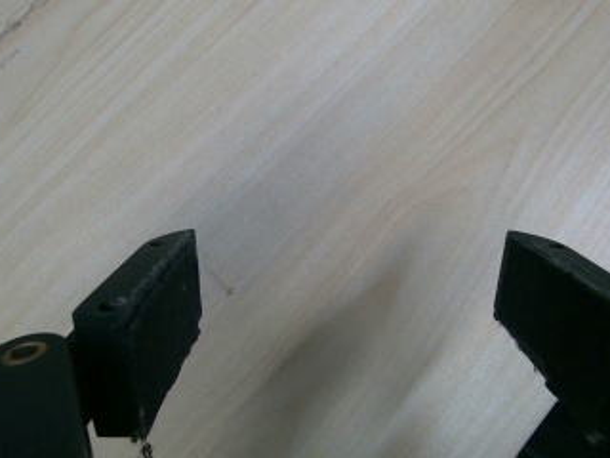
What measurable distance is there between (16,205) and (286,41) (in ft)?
0.432

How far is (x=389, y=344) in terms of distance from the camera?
0.150m

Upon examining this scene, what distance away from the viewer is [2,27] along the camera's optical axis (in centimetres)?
18.8

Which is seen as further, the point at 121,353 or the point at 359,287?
the point at 359,287

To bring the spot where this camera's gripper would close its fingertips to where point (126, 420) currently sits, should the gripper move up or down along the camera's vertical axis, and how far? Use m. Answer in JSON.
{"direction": "down", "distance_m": 0.024}

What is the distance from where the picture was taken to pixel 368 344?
0.151 m

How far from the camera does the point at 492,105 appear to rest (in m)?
0.166

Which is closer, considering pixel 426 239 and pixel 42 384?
pixel 42 384

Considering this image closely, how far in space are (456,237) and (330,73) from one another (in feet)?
0.278

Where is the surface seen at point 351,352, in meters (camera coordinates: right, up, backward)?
(0.017, -0.045, -0.151)

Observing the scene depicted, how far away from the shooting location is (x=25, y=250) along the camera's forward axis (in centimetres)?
16.7

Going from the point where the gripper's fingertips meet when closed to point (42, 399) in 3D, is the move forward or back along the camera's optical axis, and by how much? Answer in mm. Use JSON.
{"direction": "back", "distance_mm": 59}

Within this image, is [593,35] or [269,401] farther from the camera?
[593,35]

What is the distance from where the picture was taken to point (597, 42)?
0.169m

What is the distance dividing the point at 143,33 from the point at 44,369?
16.6 centimetres

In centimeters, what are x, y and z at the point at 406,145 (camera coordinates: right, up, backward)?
(4.1, 3.3, -16.5)

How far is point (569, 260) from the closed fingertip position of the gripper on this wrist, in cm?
5.2

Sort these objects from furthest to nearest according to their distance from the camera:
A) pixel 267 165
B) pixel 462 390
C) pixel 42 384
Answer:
1. pixel 267 165
2. pixel 462 390
3. pixel 42 384

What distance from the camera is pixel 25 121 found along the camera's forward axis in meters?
0.178

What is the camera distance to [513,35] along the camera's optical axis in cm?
17.2

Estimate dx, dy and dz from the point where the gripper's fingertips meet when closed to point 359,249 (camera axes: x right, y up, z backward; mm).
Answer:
(9, 0, -45)

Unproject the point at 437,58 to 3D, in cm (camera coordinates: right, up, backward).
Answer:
(5.6, 7.2, -17.2)

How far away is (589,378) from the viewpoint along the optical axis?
70 mm

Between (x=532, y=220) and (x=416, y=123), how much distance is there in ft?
0.192

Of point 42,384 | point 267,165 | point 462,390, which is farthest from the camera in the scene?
point 267,165

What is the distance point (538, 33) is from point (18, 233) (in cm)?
23.0

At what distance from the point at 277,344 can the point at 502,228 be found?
0.096m
